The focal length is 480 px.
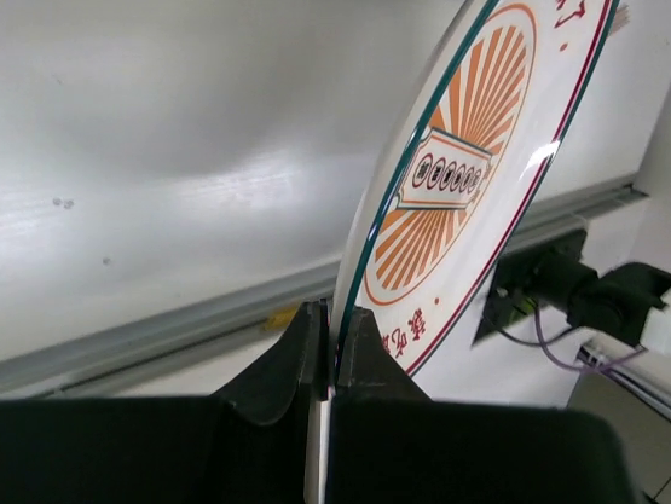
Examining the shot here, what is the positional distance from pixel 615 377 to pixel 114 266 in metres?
0.818

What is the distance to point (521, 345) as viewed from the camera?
649 mm

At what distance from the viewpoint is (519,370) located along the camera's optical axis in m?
0.702

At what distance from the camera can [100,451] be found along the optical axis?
0.106 ft

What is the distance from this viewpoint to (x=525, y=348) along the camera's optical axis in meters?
0.677

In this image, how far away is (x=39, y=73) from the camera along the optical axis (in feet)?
0.712

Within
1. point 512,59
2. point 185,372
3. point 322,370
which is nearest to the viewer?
point 322,370

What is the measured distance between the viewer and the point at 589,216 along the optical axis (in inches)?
24.32

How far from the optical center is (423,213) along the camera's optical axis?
17.9 centimetres

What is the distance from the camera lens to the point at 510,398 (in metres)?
0.733

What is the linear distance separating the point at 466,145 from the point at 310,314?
0.091 metres

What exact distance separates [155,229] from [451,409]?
0.272m

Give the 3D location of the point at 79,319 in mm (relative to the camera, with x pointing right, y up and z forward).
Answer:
(-147, -39, 276)

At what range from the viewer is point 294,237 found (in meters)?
0.344

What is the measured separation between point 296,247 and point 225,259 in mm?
55

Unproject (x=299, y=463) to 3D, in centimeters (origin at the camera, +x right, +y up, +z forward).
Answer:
(-0.6, -3.3, 7.3)

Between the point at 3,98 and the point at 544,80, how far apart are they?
233 mm

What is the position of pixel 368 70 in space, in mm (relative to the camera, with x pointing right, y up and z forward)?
(22, 121, 319)

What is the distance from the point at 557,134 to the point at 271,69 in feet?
0.532

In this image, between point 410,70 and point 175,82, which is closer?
point 175,82

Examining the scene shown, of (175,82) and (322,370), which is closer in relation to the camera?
(322,370)

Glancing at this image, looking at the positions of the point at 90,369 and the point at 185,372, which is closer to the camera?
the point at 90,369

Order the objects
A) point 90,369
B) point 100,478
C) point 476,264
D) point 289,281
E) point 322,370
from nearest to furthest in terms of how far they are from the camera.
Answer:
point 100,478 → point 322,370 → point 476,264 → point 90,369 → point 289,281
